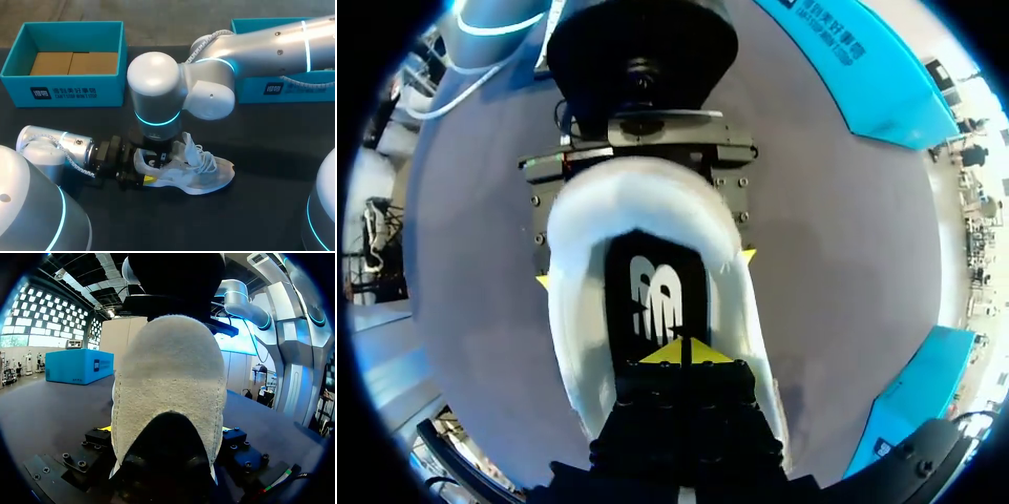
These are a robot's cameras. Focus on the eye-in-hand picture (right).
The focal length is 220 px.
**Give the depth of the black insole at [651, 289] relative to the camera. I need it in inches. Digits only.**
5

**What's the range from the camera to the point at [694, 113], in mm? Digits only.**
95

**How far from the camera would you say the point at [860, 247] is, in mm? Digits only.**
187

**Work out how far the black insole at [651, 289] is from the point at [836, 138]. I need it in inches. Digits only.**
10

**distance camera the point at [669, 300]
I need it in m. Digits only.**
0.12

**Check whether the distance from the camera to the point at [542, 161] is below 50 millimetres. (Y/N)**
N

